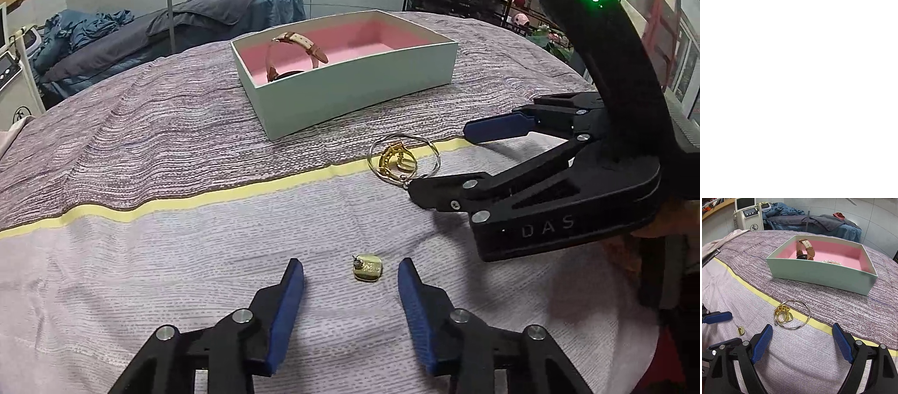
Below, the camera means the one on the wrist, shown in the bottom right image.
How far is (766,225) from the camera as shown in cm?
131.0

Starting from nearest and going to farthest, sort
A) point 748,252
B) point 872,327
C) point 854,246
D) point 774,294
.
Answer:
point 872,327
point 774,294
point 854,246
point 748,252

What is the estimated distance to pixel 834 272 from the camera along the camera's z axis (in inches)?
5.17

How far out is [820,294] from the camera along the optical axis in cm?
15.3

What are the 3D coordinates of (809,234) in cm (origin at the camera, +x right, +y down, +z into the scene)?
(4.2, -29.3, 37.2)

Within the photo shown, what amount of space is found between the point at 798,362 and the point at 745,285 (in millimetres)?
184

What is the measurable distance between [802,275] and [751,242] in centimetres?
37.1

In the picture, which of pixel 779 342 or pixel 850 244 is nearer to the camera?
pixel 779 342

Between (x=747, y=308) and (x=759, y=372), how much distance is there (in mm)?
107

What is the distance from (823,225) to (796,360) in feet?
2.89

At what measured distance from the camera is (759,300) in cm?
15.5

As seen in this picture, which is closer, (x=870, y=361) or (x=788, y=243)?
(x=870, y=361)

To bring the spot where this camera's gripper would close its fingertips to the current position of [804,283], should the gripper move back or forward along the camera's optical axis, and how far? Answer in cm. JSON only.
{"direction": "forward", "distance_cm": 4.5}

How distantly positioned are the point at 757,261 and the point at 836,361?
282 mm

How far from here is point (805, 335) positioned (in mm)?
111

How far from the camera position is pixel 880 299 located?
0.13 meters

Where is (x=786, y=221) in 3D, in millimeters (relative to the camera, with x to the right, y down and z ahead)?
(-193, -1005, 943)

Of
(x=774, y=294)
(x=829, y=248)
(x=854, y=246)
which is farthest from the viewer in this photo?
(x=829, y=248)

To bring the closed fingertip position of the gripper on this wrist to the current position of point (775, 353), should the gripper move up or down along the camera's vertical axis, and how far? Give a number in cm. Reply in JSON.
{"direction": "down", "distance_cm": 2.8}

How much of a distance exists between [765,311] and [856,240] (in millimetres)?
1096

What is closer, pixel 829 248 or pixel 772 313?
pixel 772 313

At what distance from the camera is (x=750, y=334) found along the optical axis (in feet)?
0.38

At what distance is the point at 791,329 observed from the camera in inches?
4.63

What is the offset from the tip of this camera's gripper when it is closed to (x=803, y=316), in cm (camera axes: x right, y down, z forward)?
(0.0, -1.3, 0.2)

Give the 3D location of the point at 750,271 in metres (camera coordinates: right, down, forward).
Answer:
(-0.127, -0.066, 0.211)

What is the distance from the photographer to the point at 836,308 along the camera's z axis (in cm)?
13.3

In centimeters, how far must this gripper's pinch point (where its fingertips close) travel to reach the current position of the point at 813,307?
3.0
